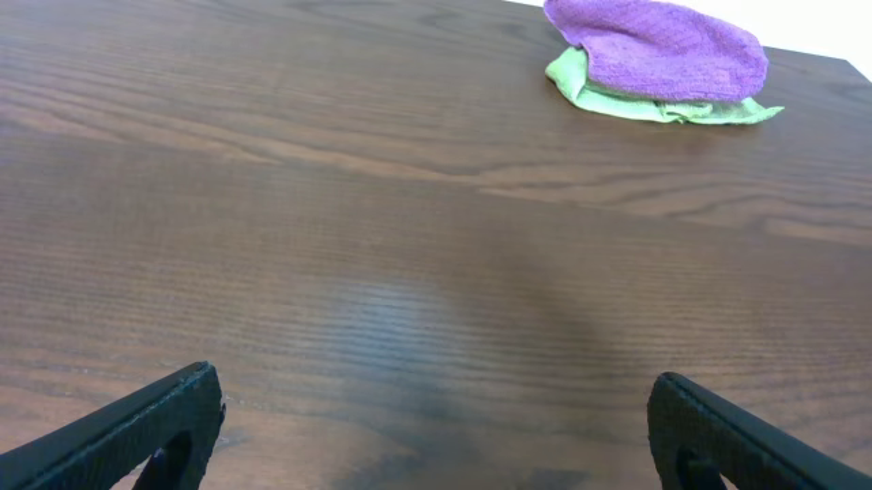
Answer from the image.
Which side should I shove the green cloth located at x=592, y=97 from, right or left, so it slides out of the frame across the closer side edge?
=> left
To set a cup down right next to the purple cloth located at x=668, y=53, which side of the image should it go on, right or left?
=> right
